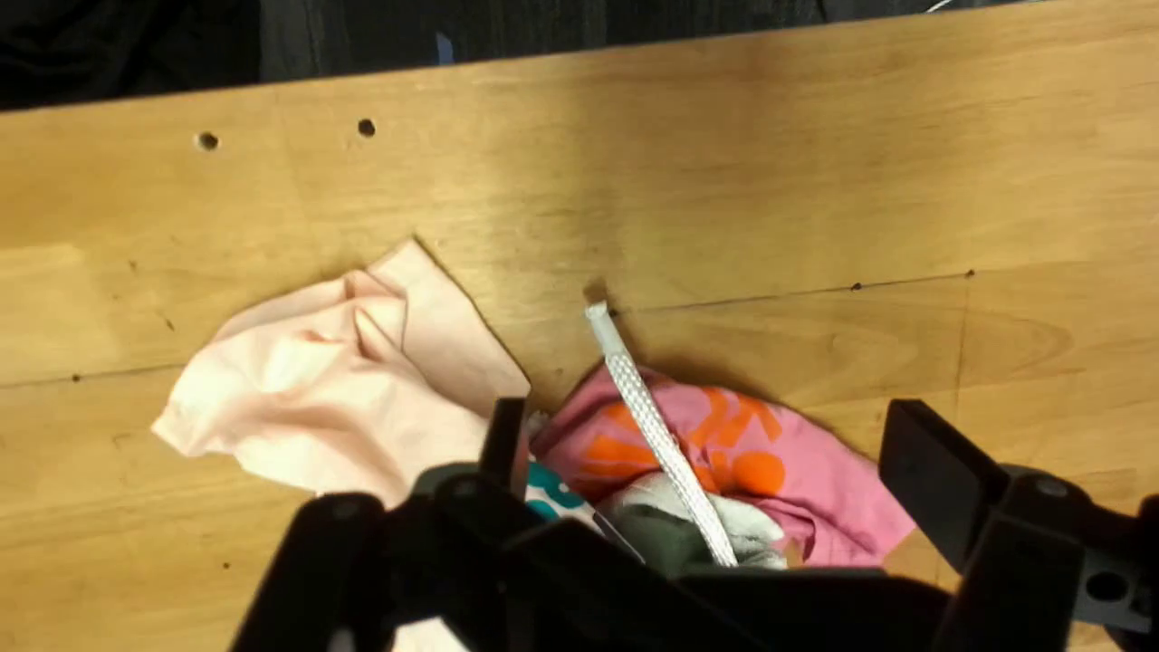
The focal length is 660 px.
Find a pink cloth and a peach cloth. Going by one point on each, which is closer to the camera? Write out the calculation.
Pink cloth: pixel (766, 458), depth: about 39.7 cm
Peach cloth: pixel (340, 388), depth: about 35.2 cm
Compare the depths: 35.2 < 39.7
Closer: peach cloth
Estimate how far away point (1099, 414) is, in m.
0.427
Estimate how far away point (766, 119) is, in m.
0.356
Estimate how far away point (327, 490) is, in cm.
33.9
